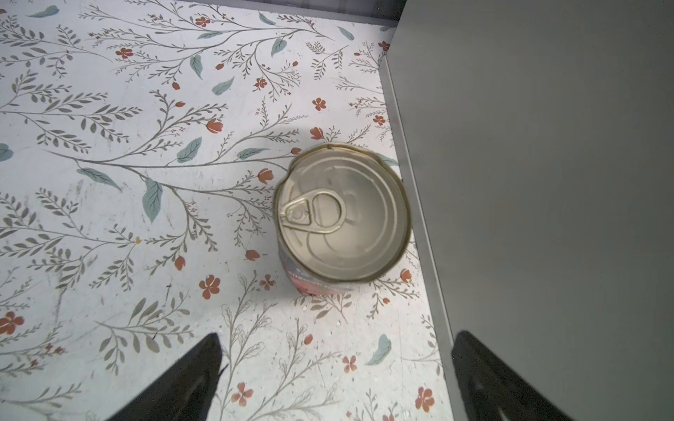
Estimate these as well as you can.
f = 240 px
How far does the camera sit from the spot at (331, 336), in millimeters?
199 mm
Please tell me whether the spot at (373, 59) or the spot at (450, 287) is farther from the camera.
the spot at (373, 59)
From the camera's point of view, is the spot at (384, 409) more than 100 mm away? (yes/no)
yes
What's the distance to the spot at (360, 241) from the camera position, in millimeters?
122 mm
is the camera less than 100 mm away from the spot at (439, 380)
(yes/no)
no
